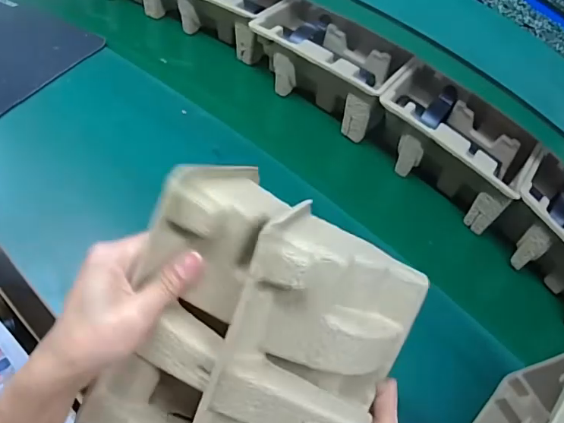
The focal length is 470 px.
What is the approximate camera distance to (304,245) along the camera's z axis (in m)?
0.277

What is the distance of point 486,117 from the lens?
640mm

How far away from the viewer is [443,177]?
0.640m

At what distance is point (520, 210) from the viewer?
1.824ft

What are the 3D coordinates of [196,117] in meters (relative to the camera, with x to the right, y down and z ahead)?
(-0.120, -0.135, 0.653)

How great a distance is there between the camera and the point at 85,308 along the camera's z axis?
0.259m

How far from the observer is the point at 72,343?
25.4 centimetres

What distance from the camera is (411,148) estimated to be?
0.617 metres

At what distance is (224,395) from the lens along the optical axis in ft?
0.903

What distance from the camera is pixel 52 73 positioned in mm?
690
